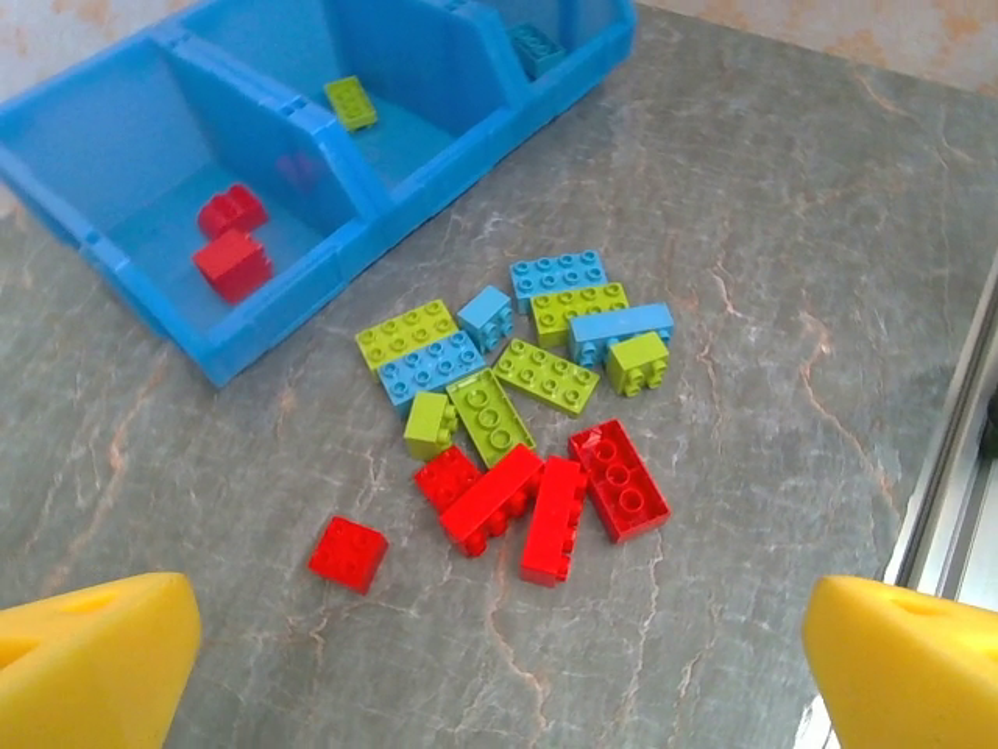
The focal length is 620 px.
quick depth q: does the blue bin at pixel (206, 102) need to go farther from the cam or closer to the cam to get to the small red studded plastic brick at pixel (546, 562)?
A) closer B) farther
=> A
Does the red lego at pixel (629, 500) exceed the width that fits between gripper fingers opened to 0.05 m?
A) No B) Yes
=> A
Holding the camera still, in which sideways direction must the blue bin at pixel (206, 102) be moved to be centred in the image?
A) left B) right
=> B
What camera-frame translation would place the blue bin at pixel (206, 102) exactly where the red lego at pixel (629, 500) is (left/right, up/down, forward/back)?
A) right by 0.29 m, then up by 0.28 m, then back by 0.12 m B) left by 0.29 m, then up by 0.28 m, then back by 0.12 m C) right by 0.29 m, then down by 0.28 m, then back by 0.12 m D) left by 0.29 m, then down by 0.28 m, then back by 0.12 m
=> C
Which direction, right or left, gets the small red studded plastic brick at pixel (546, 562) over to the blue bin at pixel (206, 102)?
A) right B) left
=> B
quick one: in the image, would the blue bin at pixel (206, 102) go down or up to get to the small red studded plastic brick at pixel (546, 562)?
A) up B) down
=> B
